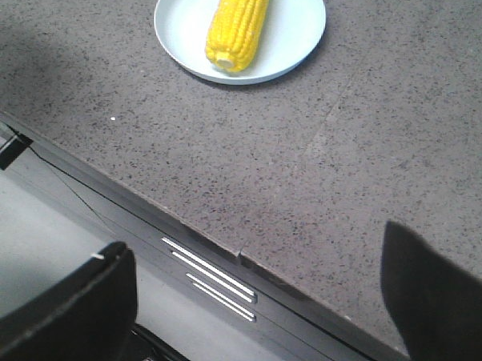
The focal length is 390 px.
**Question:** How much more must the gripper move forward for its fingers to be level with the plate at <186, 8>?
A) 18.8 cm
B) 38.6 cm
**Answer:** B

**Question:** How much more must the gripper move forward for its fingers to be level with the corn at <238, 18>?
A) 30.8 cm
B) 47.1 cm
**Answer:** A

**Question:** Find the left/right offset of the plate at <186, 8> relative to the tips of the gripper.
A) 8.3 cm left
B) 8.3 cm right
**Answer:** A

**Question:** If you want to line up with the corn at <238, 18>, is it a left or a right move?
A) right
B) left
**Answer:** B

**Question:** What vertical jog, in the end effector's frame, puts the fingertips in line with the corn at <238, 18>?
A) 6.4 cm down
B) 6.4 cm up
**Answer:** B

